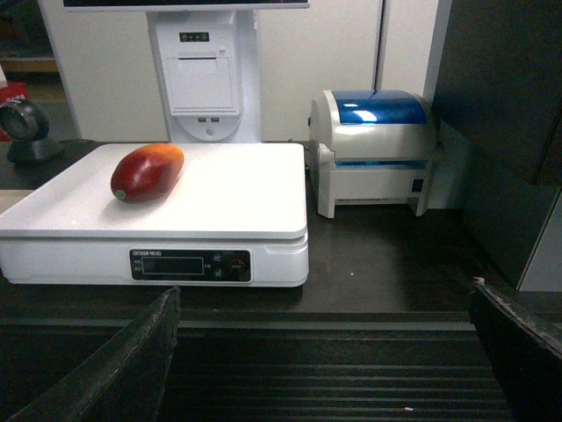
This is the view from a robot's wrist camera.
What is the distance between pixel x=294, y=362 and the mango near x=147, y=171, measured point to point (cm)? A rough figure will do. Write numbers in words. Answer: twenty-eight centimetres
How far is the mango near x=147, y=171 from me, looking through this camera (cm)? A rough figure will do. Write numbers in words. Answer: forty centimetres
I need the actual distance from pixel x=485, y=255 to pixel x=518, y=314, not the on-screen one. (in cm) A rough figure will do. Write numbers in words. Answer: forty-five centimetres
From the camera's point of view, is pixel x=20, y=163 more than 100 centimetres away? Write 1 for yes and 0 for no. Answer: 0
Camera distance of pixel x=311, y=200 (cm)? A rough figure will do. Write numbers in words. Answer: sixty-one centimetres
Estimate the distance that separates pixel x=20, y=163 and pixel x=311, y=200. (in cm) A rough figure will do. Write numbers in words. Answer: sixty-five centimetres
Please estimate how far pixel x=441, y=112 lies from pixel x=543, y=345. (in cm) A rough figure will do. Write numbers in words. Answer: forty-seven centimetres
